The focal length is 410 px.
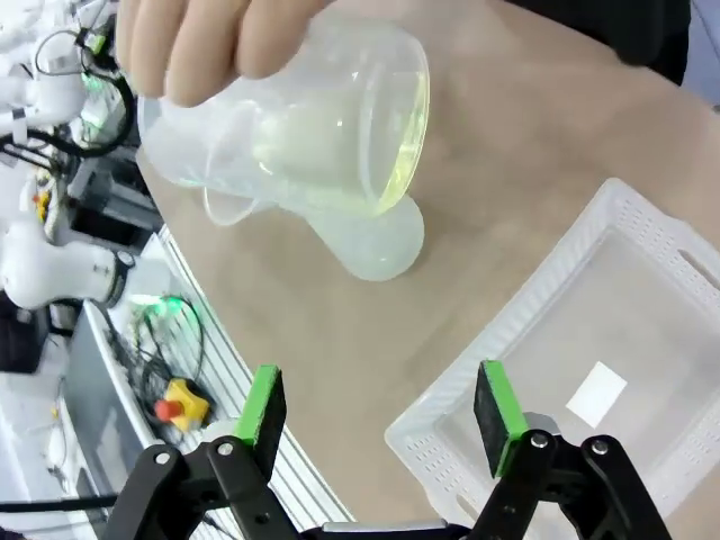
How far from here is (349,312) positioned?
0.458 meters

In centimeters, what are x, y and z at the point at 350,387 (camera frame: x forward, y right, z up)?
(43.7, -1.3, -12.2)

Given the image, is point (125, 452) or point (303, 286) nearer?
point (303, 286)

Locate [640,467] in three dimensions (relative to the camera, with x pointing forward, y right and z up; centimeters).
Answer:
(27.7, 25.0, -17.1)

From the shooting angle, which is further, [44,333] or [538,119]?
[44,333]

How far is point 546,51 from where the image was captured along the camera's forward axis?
40.4 centimetres

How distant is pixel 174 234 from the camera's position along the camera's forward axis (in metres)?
0.662

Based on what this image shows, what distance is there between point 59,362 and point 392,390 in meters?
2.613

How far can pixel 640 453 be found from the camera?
28.0 centimetres

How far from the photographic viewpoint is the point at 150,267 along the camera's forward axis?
32.56 inches

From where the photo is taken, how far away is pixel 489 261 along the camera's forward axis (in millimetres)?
393

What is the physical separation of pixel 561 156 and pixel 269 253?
0.380 m

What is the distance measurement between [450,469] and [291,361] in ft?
0.761

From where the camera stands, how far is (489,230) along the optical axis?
399 millimetres

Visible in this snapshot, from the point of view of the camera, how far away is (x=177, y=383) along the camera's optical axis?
705mm

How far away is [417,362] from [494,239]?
5.80 inches

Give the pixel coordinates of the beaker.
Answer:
[300,133]

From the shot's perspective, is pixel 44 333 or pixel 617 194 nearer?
pixel 617 194
